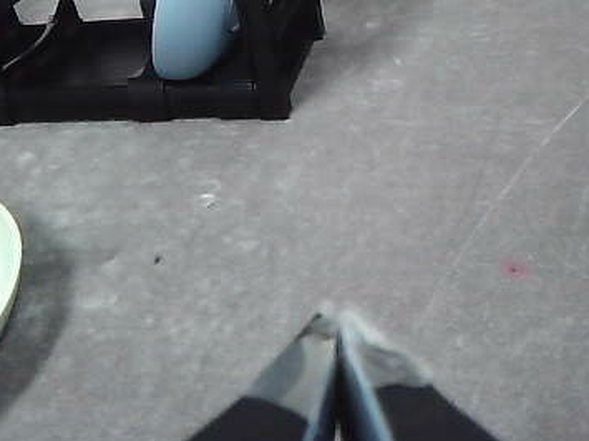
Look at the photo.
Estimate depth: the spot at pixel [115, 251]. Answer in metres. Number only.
0.357
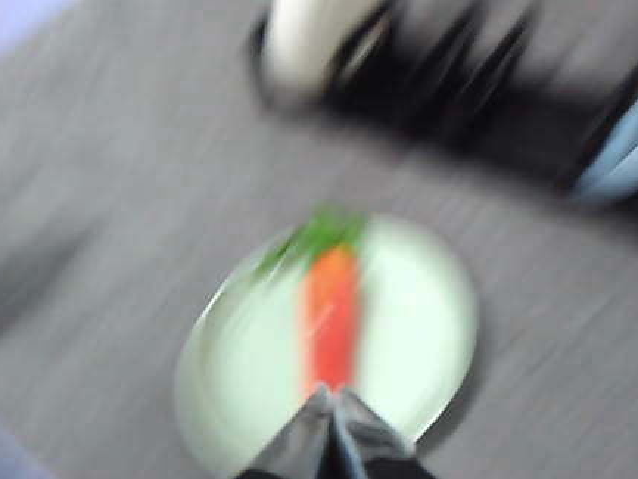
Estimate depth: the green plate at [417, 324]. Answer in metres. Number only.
0.475
